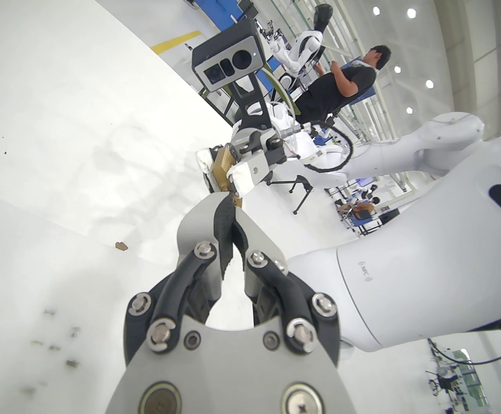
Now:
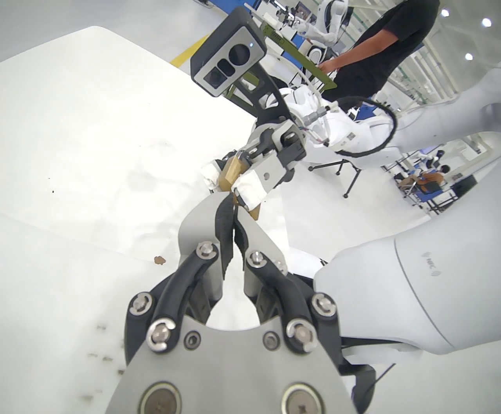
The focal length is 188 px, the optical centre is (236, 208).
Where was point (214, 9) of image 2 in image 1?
[199, 12]
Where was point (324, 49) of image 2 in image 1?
[294, 78]
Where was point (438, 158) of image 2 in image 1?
[371, 191]
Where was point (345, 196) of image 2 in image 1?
[294, 212]
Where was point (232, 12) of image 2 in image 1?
[243, 20]
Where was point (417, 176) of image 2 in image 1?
[353, 204]
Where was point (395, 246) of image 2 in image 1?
[337, 254]
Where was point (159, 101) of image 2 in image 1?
[137, 83]
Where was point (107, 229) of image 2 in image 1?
[64, 206]
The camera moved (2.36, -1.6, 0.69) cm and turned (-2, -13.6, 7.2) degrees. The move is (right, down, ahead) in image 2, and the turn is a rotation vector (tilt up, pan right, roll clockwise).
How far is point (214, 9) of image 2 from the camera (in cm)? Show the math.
In image 1: (199, 12)
Lens distortion: too large to triangulate
Depth: about 405.3 cm
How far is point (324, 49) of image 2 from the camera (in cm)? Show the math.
In image 1: (294, 78)
Lens distortion: too large to triangulate
Depth: about 191.5 cm
